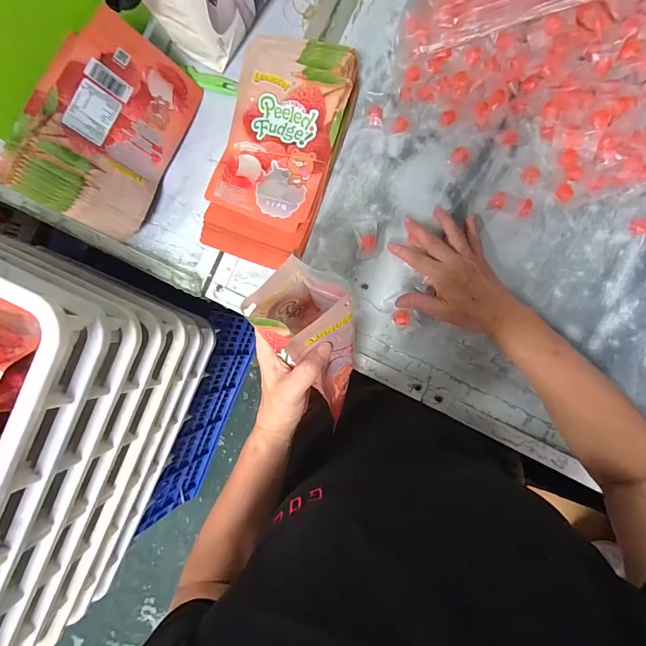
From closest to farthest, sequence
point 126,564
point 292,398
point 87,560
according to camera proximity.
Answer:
point 292,398
point 87,560
point 126,564

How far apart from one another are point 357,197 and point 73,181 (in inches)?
15.25

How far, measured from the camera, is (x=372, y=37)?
55.4 centimetres

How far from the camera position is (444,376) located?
1.644ft

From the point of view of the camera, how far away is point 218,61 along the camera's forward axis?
1.837 feet

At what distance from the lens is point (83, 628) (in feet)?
4.17

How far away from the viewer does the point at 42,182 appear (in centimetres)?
47.5

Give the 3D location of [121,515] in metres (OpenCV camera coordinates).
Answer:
(-0.374, 0.356, 0.676)

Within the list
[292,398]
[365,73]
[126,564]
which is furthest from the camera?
[126,564]

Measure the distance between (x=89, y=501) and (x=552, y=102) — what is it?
2.872 feet

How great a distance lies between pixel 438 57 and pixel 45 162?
0.54m

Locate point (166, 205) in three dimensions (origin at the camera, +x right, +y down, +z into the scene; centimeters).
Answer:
(-25.0, -18.9, 58.4)

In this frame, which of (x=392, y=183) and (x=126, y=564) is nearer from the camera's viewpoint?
(x=392, y=183)

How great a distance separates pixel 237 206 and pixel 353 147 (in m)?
0.19

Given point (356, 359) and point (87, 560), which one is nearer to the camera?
point (356, 359)

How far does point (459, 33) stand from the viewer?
48.1 cm

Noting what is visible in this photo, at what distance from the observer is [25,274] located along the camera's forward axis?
1.544 feet

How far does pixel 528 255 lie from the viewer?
19.46 inches

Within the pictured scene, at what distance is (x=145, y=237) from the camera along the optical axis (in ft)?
1.93

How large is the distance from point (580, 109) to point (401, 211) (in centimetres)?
25.2

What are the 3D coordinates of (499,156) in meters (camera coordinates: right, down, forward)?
(0.246, -0.231, 0.508)

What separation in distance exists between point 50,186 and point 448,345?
22.49 inches
